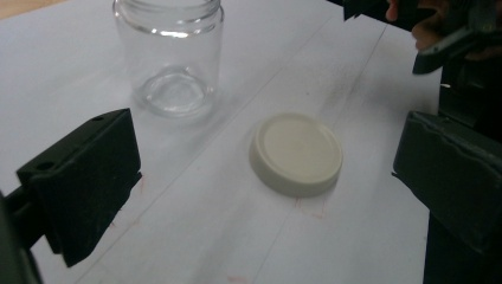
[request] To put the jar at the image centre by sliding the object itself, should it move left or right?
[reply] right
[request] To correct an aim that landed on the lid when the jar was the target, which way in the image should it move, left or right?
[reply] left
